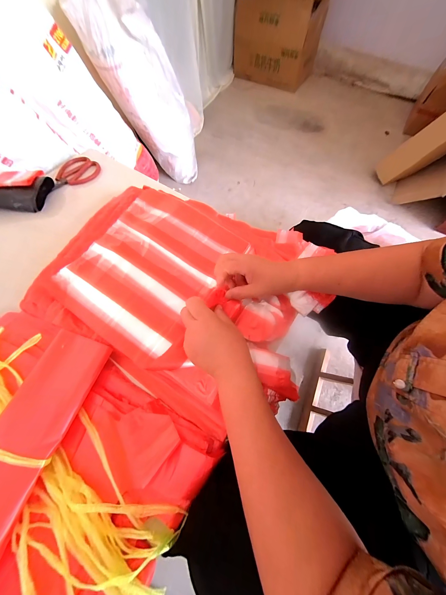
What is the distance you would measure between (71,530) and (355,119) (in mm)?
2239

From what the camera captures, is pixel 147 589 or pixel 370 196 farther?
pixel 370 196

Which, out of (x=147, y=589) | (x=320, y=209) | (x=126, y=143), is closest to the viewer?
(x=147, y=589)

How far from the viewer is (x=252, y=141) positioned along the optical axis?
4.463 feet

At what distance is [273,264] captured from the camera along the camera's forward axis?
0.359 metres

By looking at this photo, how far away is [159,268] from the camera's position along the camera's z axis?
15.97 inches

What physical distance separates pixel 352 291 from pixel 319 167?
4.136 ft

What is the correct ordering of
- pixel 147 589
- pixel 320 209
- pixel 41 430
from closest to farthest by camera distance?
1. pixel 147 589
2. pixel 41 430
3. pixel 320 209

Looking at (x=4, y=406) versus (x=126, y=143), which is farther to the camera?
(x=126, y=143)

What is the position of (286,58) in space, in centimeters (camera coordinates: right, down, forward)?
(41.8, -156.9, 136.5)

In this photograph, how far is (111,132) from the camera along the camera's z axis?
2.701 ft

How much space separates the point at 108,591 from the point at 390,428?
0.370 m

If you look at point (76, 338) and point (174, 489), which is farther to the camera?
point (76, 338)

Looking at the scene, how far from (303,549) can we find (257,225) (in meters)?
1.058

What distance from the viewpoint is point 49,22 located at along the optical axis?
62.1cm

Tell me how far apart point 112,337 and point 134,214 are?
26.6 cm

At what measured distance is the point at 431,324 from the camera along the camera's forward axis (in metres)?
0.231

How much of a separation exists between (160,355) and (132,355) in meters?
0.046

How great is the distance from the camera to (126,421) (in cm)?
32.5

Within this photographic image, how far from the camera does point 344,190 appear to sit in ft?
3.886

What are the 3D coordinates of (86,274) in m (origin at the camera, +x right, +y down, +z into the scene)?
(-0.259, -0.043, 0.396)

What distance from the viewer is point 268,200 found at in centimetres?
112.1

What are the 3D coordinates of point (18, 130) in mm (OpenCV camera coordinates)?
(-577, -471, 588)
